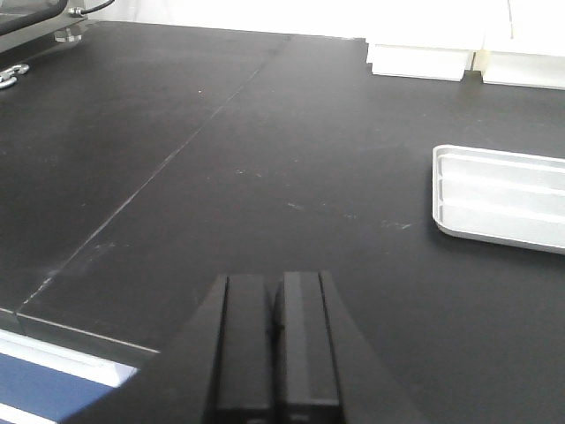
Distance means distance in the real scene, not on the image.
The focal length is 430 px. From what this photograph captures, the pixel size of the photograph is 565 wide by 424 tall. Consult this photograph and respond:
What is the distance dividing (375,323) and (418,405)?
57mm

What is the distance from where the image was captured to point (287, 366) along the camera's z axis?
0.265ft

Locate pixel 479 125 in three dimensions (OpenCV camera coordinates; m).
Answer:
(0.251, -0.083, 0.533)

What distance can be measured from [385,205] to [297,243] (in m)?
0.097

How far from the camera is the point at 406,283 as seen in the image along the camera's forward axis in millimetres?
320

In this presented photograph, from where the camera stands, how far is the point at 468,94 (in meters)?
0.617

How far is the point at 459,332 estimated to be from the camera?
0.285 m

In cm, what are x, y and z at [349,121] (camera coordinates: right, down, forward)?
(9.6, -9.2, 55.3)

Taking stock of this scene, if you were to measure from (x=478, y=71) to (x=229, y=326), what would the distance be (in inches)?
28.31

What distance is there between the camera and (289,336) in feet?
0.290

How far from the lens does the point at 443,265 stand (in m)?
0.335

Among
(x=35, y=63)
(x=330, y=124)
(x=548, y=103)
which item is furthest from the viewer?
(x=35, y=63)

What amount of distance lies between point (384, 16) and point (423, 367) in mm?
626

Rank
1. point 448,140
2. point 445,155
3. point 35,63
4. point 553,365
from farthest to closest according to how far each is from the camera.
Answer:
point 35,63, point 448,140, point 445,155, point 553,365

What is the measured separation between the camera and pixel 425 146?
0.492 m

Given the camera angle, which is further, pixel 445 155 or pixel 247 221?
pixel 445 155

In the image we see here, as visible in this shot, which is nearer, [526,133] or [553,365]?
[553,365]

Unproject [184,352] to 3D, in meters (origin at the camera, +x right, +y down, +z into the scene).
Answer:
(-0.017, 0.029, 0.081)

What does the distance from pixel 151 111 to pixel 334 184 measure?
29.2 cm

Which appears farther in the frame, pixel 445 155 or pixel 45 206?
pixel 445 155

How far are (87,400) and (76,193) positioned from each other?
187mm

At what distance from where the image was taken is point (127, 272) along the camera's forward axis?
336 millimetres

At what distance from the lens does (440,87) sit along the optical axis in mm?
639
